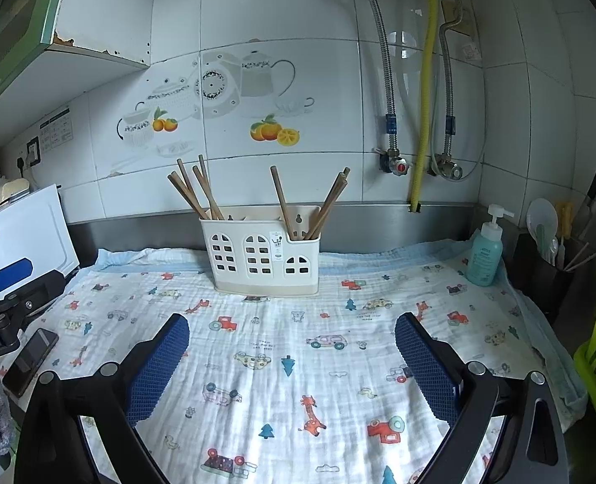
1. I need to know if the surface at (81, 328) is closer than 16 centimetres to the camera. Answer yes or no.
No.
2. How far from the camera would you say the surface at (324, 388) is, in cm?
The surface at (324, 388) sits about 27.0 centimetres away.
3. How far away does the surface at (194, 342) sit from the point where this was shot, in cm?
Maybe 33.6 centimetres.
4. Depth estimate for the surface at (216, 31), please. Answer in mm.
382 millimetres.
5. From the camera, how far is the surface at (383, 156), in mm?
Looks like 500 millimetres.
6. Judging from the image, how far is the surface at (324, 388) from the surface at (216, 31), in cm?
Estimated: 65.9 centimetres.
